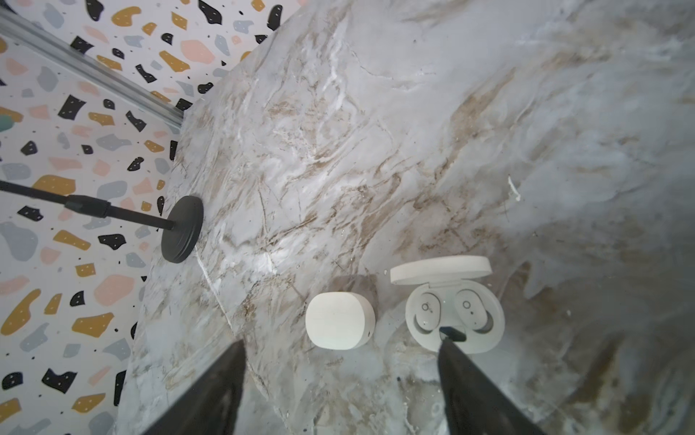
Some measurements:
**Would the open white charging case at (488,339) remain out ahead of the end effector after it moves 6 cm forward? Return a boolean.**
False

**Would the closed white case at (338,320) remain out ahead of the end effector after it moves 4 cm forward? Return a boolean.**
True

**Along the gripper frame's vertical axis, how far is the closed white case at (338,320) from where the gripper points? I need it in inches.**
2.7 in down

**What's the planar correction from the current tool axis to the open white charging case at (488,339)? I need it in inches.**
3.5 in right and 1.5 in down

